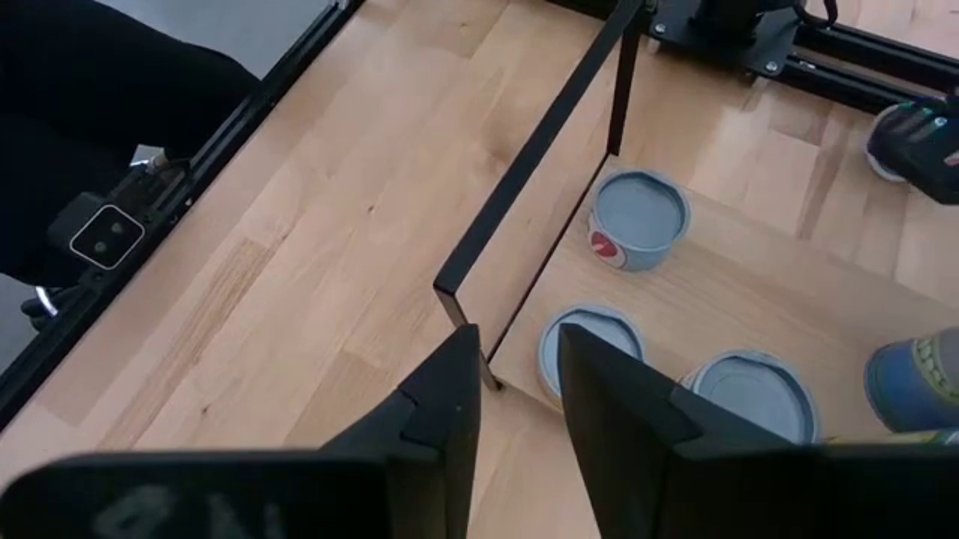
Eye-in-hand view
left or right for the blue-lidded tin @ (914, 366)
Answer:
right
Measure the sideways offset of the can @ (640, 211) from the jaws. Give it in centimetres. Number only. Use signs: + is right.
Answer:
10.0
Robot, how far forward along the tool axis is the can @ (640, 211) from your fingertips in centimetres? Number only.
Answer:
22.6
